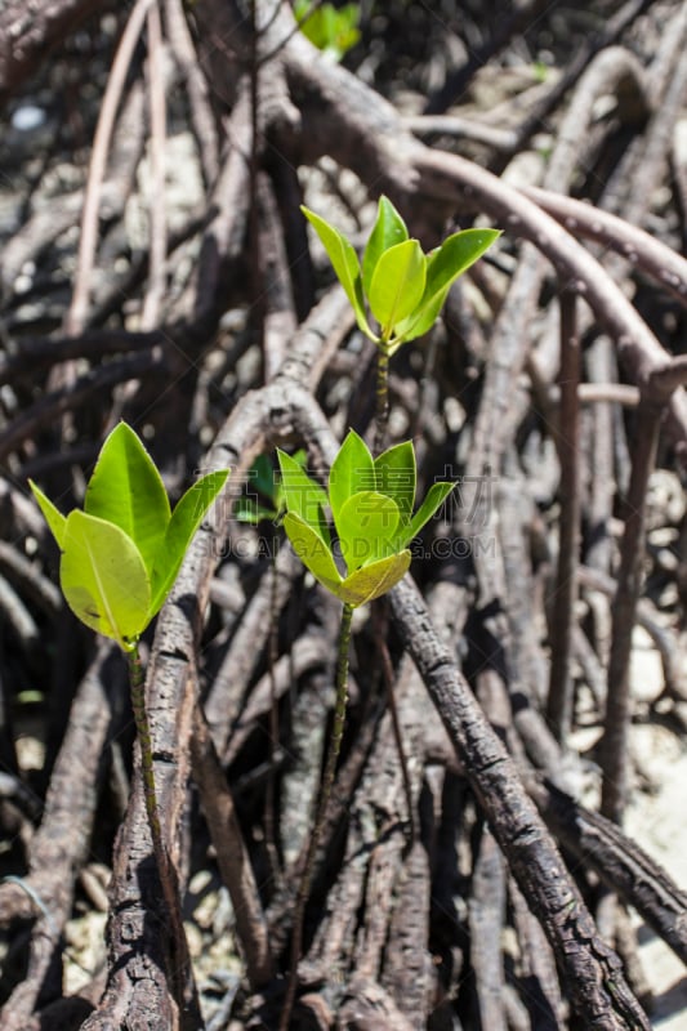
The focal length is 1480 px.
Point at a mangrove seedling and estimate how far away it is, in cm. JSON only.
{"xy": [360, 580], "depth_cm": 74.1}
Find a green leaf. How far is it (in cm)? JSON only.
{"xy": [129, 492], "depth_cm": 70.4}
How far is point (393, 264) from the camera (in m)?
0.846
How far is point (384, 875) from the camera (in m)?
1.084
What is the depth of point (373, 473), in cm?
78.2
